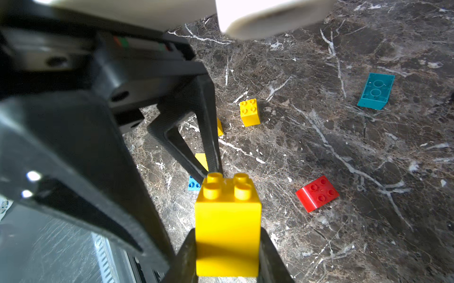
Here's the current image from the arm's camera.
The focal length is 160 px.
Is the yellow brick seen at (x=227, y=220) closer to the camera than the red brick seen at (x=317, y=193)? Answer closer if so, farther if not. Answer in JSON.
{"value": "closer"}
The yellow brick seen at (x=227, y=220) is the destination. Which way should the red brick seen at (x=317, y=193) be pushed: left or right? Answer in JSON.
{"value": "left"}
